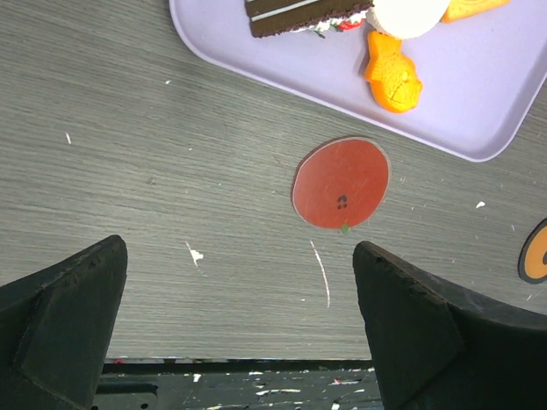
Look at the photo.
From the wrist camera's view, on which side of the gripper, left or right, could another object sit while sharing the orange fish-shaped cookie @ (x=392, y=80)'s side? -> right
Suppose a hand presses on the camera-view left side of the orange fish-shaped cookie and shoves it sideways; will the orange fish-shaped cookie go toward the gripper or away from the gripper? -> away from the gripper
